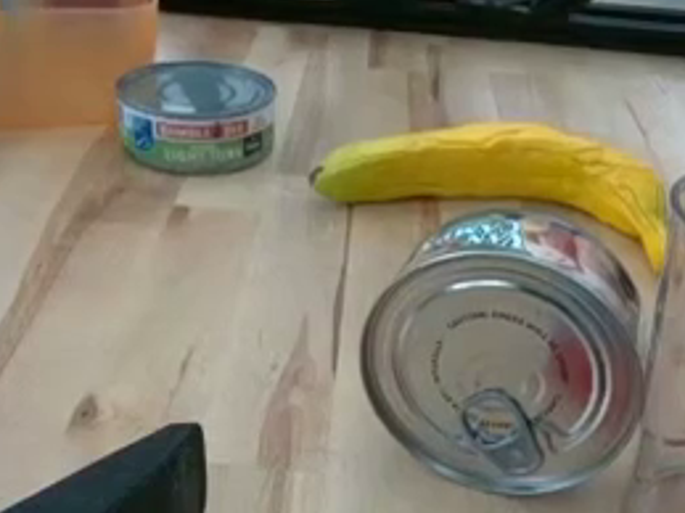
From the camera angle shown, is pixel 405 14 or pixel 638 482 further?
pixel 405 14

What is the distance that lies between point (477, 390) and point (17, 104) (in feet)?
1.141

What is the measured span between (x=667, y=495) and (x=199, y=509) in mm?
209

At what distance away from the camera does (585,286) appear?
0.755 ft

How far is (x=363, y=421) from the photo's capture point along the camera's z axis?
11.78 inches

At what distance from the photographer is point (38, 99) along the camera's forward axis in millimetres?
492

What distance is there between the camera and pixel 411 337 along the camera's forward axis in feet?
0.830

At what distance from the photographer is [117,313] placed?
34.8 centimetres

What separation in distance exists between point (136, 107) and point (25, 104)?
79 millimetres

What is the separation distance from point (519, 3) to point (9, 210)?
459 mm

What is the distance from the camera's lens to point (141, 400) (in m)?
0.303

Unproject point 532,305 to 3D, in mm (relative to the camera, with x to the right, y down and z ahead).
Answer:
(53, 14, 236)

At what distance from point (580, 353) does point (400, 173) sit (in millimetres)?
212

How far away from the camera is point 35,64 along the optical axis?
0.482 m

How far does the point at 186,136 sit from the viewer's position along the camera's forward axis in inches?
17.85

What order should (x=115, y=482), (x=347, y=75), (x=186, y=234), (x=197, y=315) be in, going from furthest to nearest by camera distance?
(x=347, y=75) → (x=186, y=234) → (x=197, y=315) → (x=115, y=482)

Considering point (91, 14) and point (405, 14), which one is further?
point (405, 14)

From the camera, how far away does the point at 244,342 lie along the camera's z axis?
13.22 inches

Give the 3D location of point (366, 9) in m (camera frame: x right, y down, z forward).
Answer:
(0.020, -0.197, 0.698)

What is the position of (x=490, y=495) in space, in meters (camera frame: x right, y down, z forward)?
(0.048, 0.077, 0.271)

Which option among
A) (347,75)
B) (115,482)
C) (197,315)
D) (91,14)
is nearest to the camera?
(115,482)

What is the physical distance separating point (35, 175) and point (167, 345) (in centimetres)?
16.5

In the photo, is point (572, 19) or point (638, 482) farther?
point (572, 19)
